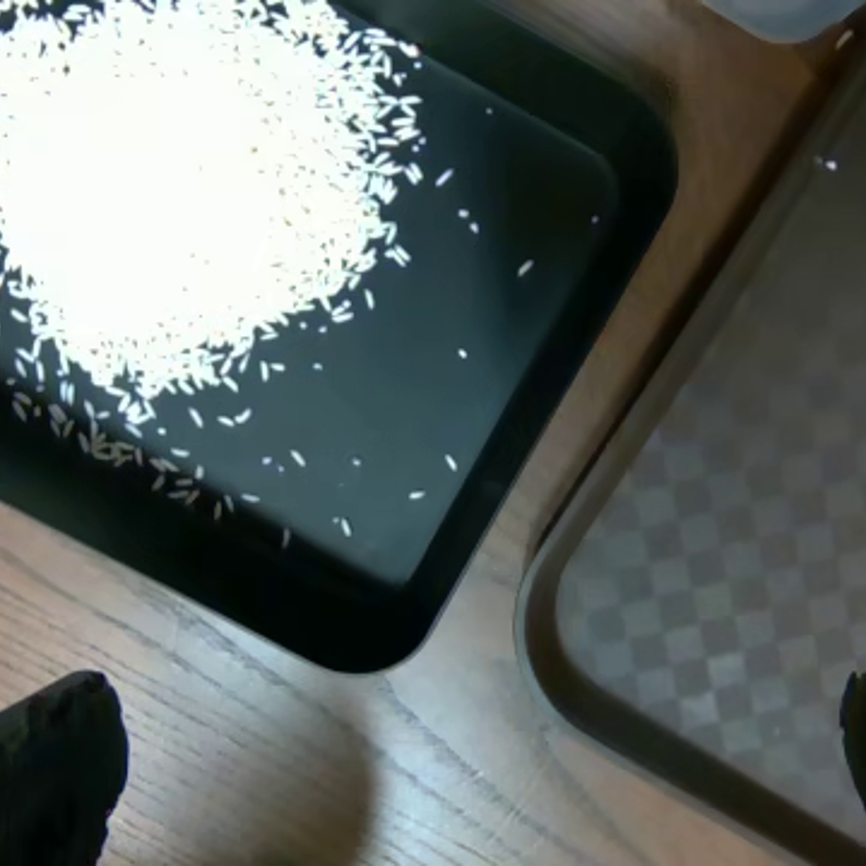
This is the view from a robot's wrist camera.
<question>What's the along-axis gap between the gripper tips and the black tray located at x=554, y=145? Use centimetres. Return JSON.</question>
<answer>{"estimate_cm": 19.2}</answer>
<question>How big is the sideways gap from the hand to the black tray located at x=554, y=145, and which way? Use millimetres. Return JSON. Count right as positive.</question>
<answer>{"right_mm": 24}</answer>
